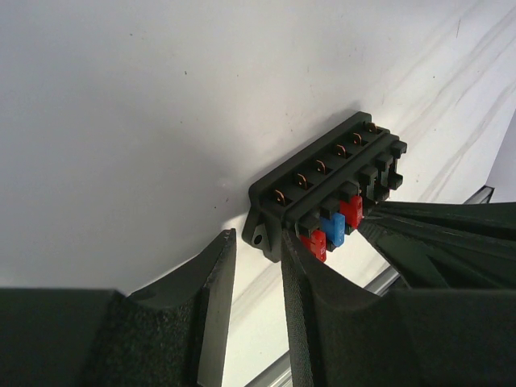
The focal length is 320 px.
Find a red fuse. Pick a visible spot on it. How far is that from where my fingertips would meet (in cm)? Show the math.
Where the fingertips would meet: pixel (246, 232), depth: about 15.0 cm
Red fuse: pixel (351, 210), depth: about 14.5 cm
Ahead = object depth - fingertip depth = 14.5 - 15.0 = -0.5 cm
Right of the fingertips: about 4.9 cm
Down from the fingertips: about -1.1 cm
Distance = sqrt(ahead^2 + right^2 + down^2) = sqrt((-0.5)^2 + 4.9^2 + (-1.1)^2) = 5.0 cm
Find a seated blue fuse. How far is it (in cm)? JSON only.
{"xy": [334, 227], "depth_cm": 13.8}
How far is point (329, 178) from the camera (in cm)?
14.3
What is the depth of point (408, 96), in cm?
21.8
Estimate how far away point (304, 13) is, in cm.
12.3
